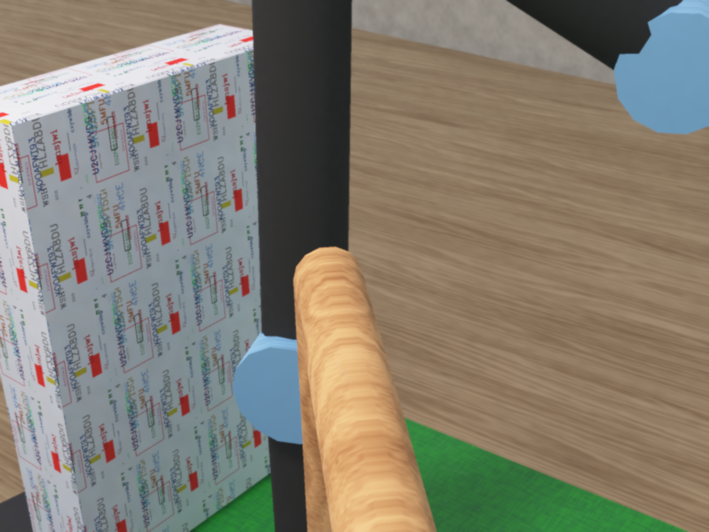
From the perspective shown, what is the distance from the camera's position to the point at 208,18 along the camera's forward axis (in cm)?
459.7

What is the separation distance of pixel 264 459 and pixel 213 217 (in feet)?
0.640

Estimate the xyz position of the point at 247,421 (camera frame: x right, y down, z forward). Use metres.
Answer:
(-0.072, 0.104, 0.699)

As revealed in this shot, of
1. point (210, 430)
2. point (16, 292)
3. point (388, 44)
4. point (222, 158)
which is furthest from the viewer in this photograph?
point (388, 44)

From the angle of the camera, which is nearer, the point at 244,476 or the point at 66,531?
the point at 66,531

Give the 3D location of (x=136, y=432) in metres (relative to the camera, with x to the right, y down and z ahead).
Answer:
(-0.129, 0.098, 0.619)

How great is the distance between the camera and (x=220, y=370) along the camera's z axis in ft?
2.176

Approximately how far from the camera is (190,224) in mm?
607

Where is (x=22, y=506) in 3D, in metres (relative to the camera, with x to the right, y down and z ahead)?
(-0.225, 0.163, 0.710)

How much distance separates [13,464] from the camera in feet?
5.852

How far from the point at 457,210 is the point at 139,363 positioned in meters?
2.130

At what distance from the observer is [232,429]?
689 mm

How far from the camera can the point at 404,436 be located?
294 millimetres

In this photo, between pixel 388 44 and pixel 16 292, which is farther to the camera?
pixel 388 44

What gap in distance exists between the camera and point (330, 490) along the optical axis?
28.0cm

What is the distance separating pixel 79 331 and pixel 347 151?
18.9 centimetres

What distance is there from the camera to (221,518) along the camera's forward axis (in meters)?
0.698

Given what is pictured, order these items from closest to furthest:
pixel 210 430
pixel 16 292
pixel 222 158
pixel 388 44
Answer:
pixel 16 292, pixel 222 158, pixel 210 430, pixel 388 44

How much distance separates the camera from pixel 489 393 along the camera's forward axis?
194.1cm

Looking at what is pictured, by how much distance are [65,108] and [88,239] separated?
72 millimetres

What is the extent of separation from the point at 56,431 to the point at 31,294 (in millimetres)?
87

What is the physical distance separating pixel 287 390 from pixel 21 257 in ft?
0.506

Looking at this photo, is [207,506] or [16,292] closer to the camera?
[16,292]
